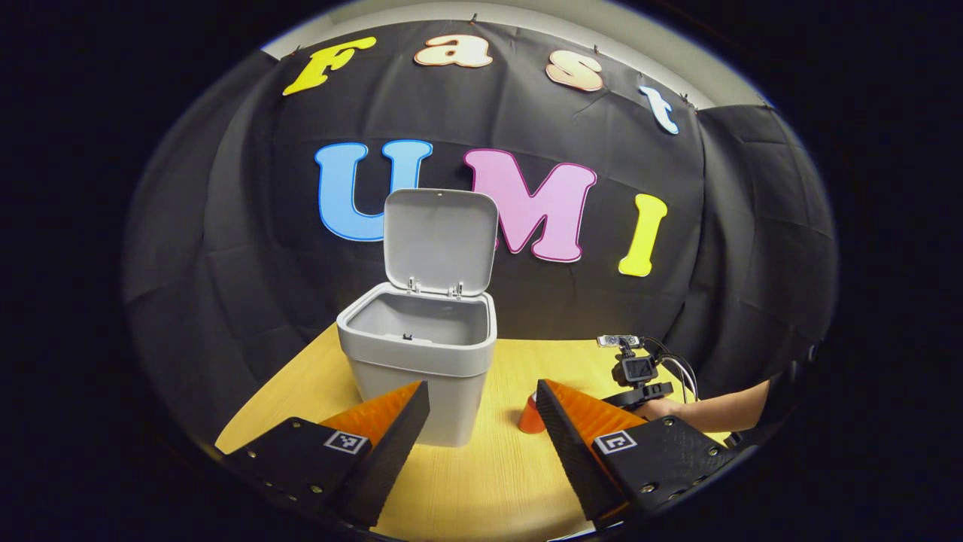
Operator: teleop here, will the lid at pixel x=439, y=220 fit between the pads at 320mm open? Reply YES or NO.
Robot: YES
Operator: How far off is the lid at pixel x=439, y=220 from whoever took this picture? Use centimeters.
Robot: 38.5
